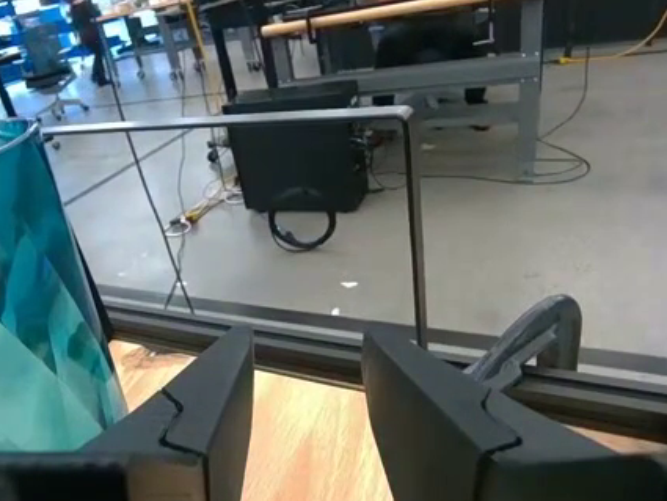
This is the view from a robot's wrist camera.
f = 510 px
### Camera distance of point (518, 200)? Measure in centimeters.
249 cm

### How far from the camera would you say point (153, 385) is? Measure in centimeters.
26 cm

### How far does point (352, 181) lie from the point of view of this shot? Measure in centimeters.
256 cm

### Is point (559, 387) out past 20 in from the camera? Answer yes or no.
no

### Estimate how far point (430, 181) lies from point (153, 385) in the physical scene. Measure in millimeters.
2665 mm

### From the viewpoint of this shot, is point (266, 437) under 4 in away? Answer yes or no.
no

